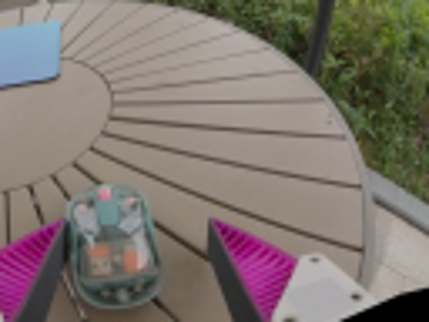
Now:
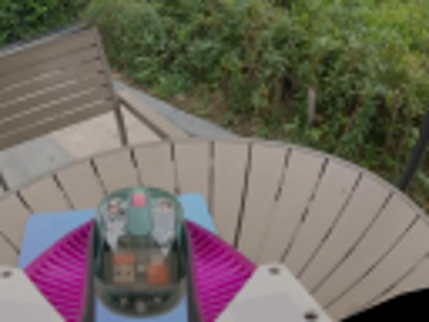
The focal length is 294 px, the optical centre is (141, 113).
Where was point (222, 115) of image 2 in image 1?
hidden
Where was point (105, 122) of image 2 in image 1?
hidden
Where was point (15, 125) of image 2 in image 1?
out of view
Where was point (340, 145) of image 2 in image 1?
hidden
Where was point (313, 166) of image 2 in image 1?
[163, 12]
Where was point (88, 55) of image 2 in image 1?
out of view
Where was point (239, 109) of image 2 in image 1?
hidden
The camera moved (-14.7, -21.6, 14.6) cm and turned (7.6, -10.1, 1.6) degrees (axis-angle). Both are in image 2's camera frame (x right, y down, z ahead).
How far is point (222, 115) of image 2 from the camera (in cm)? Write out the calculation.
Same point in image 1: hidden, so can't triangulate
Depth by eye ≈ 189.0 cm
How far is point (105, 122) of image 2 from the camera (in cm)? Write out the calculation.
Same point in image 1: hidden, so can't triangulate
Depth by eye ≈ 210.4 cm
